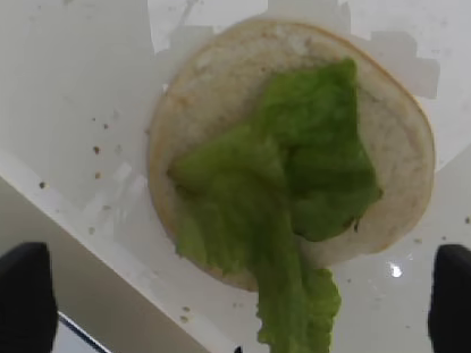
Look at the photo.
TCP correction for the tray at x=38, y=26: left 65 millimeters and up 41 millimeters
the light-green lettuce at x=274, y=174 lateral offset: right 9 millimeters
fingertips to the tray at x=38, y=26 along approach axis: 81 millimeters
